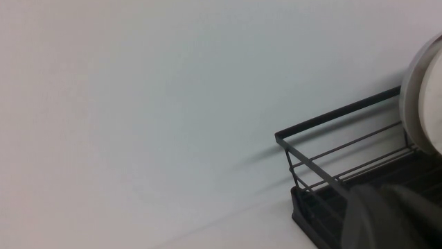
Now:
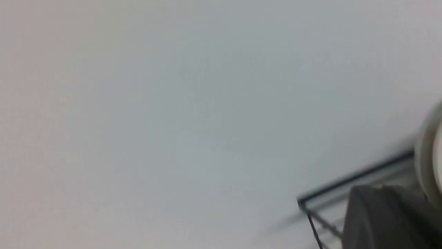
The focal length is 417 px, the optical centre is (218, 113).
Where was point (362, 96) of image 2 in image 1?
[353, 28]
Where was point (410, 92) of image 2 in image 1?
[403, 26]
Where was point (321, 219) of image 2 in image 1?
[298, 154]
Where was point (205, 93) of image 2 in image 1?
[183, 15]
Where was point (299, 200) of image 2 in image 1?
[277, 136]
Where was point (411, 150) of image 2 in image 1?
[398, 87]
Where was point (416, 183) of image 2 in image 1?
[398, 120]
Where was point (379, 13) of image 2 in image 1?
out of view
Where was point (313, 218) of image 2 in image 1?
[290, 153]
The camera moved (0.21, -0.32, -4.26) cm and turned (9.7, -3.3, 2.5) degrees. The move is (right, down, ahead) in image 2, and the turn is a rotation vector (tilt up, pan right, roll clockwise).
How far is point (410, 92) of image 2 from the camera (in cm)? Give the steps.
Same point in image 1: (403, 26)
Lens distortion: small
With the camera's turn undone = (403, 26) rotated by (-9.7, 3.3, -2.5) degrees = (425, 88)
Disparity in x = 425 - 410 = 15 px
Pixels from centre = 425 - 218 = 207 px
Depth = (focal length * move right - pixels from centre * move ahead) / disparity = (417 * 0.21 - 207 * (-4.26)) / 15 = (87.57 - (-881.82)) / 15 = 969.39 / 15 = 64.6 cm
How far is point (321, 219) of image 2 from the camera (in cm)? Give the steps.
Same point in image 1: (298, 154)
Lens distortion: small
With the camera's turn undone = (298, 154) rotated by (-9.7, 3.3, -2.5) degrees = (330, 224)
Disparity in x = 330 - 321 = 9 px, too small to triangulate
Depth ~ 62.2 cm
